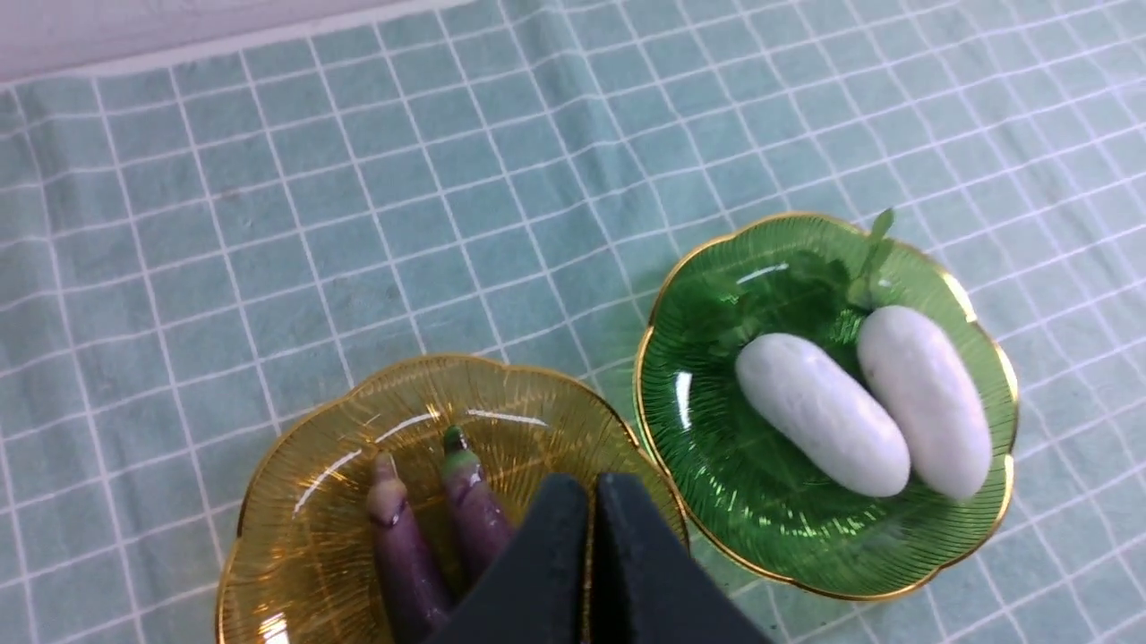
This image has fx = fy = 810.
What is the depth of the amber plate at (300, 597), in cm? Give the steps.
Real size ≈ 12.9 cm
Edges: (384, 370), (455, 590)
Size in the image = √((455 − 384)² + (590 − 370)²) = 231 px
Depth = focal length × real size ÷ size in the image = 810 × 12.9 ÷ 231 = 45.2 cm
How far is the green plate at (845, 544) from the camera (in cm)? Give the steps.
Real size ≈ 23.9 cm
Edges: (723, 237), (935, 573)
Size in the image = √((935 − 723)² + (573 − 237)²) = 397 px
Depth = focal length × real size ÷ size in the image = 810 × 23.9 ÷ 397 = 48.8 cm
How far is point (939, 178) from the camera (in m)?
0.626
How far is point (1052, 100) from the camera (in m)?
0.673
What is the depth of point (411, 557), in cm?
43.2
